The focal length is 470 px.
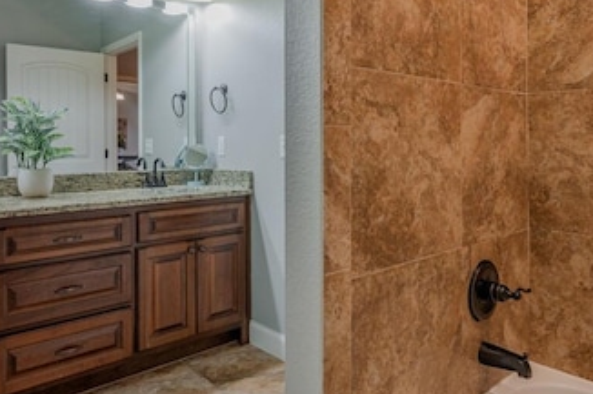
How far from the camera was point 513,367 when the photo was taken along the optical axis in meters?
1.47

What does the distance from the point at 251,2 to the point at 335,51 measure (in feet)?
6.52

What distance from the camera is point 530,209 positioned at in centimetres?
168

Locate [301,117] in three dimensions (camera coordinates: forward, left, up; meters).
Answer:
(1.04, -0.01, 0.18)

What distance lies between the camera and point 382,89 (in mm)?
1114

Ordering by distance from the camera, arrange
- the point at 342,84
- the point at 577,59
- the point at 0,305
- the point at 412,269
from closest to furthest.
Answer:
the point at 342,84 → the point at 412,269 → the point at 577,59 → the point at 0,305

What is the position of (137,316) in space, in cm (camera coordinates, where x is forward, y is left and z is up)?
(249, 80, -59)

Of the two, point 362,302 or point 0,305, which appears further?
point 0,305

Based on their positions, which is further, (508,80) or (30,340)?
(30,340)

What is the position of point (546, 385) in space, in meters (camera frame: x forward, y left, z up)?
(1.60, -0.81, -0.59)

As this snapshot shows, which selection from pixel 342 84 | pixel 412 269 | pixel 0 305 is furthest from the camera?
pixel 0 305

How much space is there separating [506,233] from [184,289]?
5.66 ft

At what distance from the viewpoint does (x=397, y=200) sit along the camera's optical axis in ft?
3.89

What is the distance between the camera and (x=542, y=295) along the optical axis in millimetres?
1700

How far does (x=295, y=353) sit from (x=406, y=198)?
18.0 inches

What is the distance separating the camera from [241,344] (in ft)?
9.72

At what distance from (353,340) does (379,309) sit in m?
0.10

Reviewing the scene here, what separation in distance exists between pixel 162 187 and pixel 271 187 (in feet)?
2.34

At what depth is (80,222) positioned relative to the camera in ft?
7.40

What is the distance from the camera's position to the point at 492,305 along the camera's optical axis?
1.53 meters

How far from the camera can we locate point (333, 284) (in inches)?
42.0

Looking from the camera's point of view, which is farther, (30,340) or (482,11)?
(30,340)

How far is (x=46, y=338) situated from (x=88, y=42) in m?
1.66
